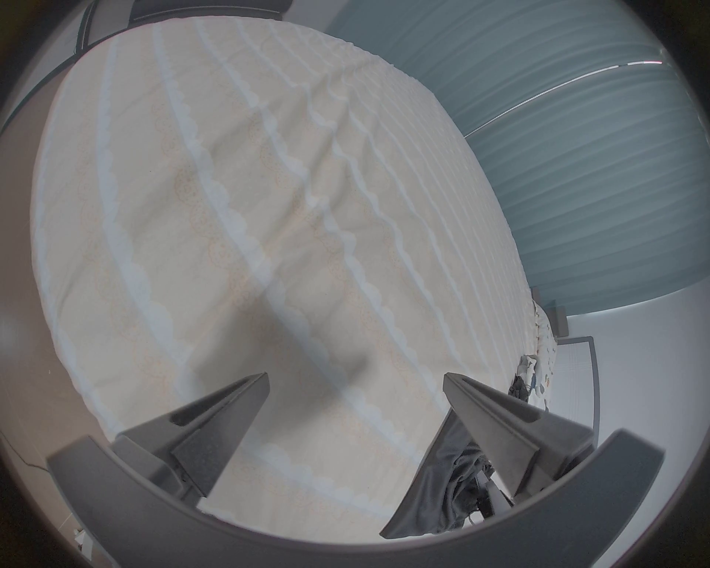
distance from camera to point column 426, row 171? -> 327mm
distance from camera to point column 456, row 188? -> 419mm
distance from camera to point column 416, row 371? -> 201mm
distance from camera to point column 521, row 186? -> 975mm
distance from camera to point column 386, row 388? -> 173mm
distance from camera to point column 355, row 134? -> 218mm
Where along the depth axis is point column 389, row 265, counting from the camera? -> 205mm
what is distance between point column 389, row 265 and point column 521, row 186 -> 1512mm
